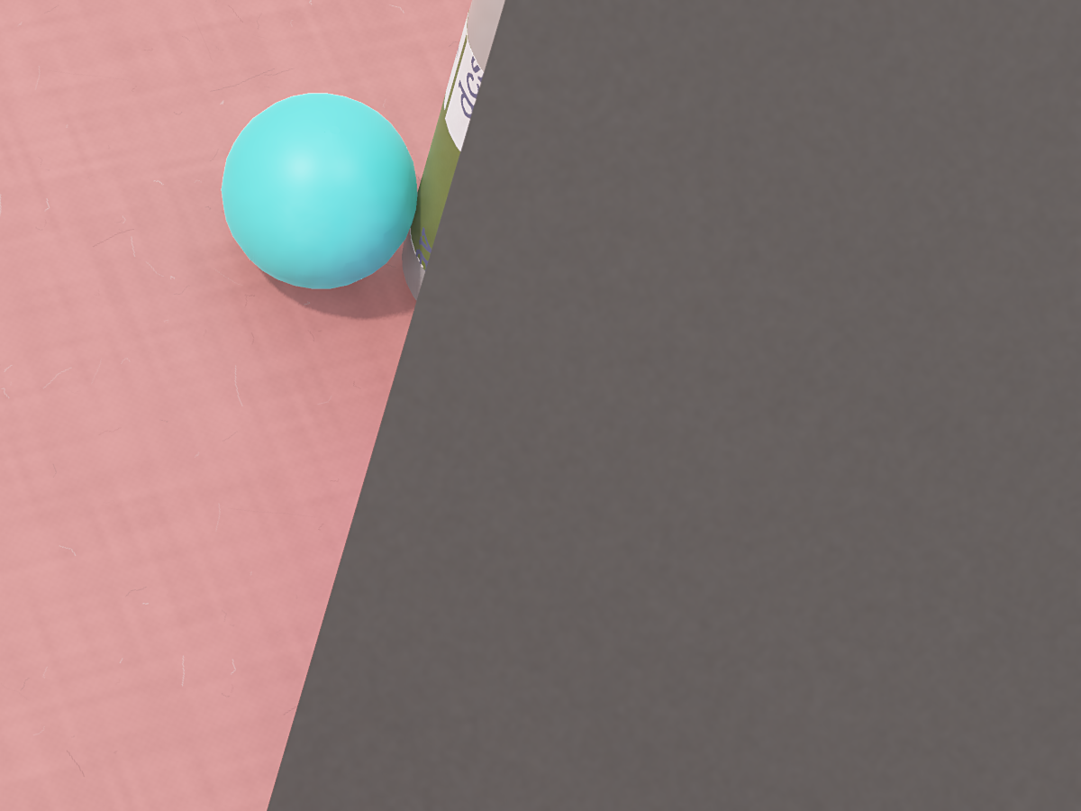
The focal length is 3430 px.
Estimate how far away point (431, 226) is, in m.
0.987
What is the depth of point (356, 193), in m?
0.969
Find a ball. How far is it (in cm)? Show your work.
Position in the image: (319, 190)
Endpoints: (223, 175), (415, 207)
Span in the image = sqrt((415 - 223)**2 + (207 - 175)**2) = 195 px
Physical span ~ 5.6 cm
Depth = focal length * physical span / span in the image = 3430 * 5.6 / 195 = 98.5 cm
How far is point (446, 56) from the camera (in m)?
1.071
